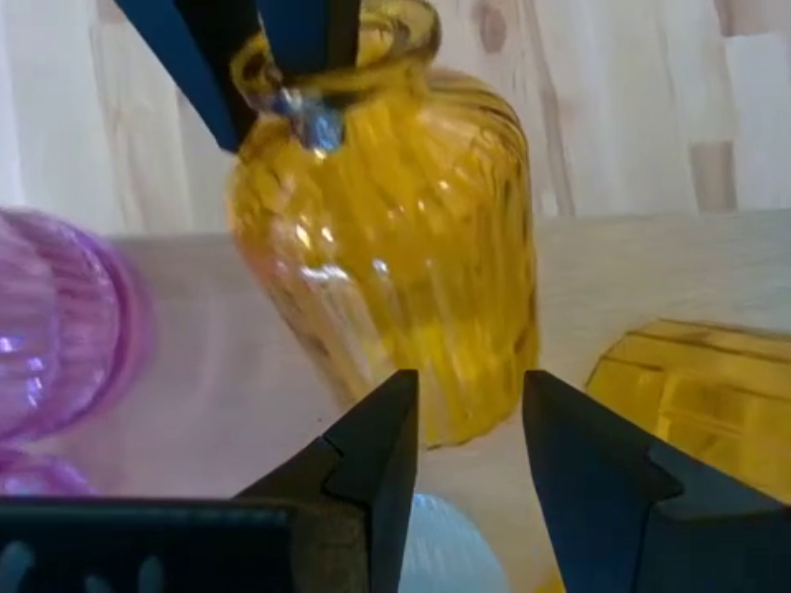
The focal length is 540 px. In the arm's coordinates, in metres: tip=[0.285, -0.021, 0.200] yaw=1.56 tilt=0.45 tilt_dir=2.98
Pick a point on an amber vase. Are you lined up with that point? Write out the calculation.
Amber vase: at (381, 208)
Spot straight below the gripper: (472, 390)
Gap right in the image: about -0.019 m
Gap up in the image: about 0.032 m
Image right, in the arm's axes = (cos(yaw), sin(yaw)) = (cos(1.56), sin(1.56)) = (0.011, 1.000)
Image up, in the arm's axes = (-sin(yaw), cos(yaw)) = (-1.000, 0.011)
Move = gap right * image right + gap up * image up = -0.019 * (0.011, 1.000) + 0.032 * (-1.000, 0.011) = (-0.032, -0.019) m
Target = tip + move = (0.285, -0.021) + (-0.032, -0.019) = (0.253, -0.040) m
Length of the move = sqrt((-0.032)^2 + (-0.019)^2) = 0.037 m
Lined up (within 0.02 m)? 0.037 >= 0.02, so no
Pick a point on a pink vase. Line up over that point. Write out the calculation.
Pink vase: at (25, 315)
Spot straight below the gripper: (472, 390)
Gap right in the image: about -0.094 m
Gap up in the image: about 0.016 m
Image right, in the arm's axes = (cos(yaw), sin(yaw)) = (cos(1.56), sin(1.56)) = (0.011, 1.000)
Image up, in the arm's axes = (-sin(yaw), cos(yaw)) = (-1.000, 0.011)
Move = gap right * image right + gap up * image up = -0.094 * (0.011, 1.000) + 0.016 * (-1.000, 0.011) = (-0.017, -0.094) m
Target = tip + move = (0.285, -0.021) + (-0.017, -0.094) = (0.268, -0.115) m
Length of the move = sqrt((-0.017)^2 + (-0.094)^2) = 0.096 m
Lined up to begin with (within 0.02 m)? 0.096 >= 0.02, so no
